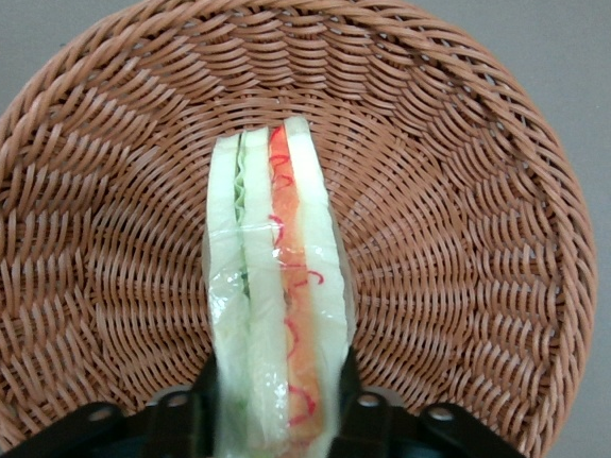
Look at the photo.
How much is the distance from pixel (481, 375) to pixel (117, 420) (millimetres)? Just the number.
186
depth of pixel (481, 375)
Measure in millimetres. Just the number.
221
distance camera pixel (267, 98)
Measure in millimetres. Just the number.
222
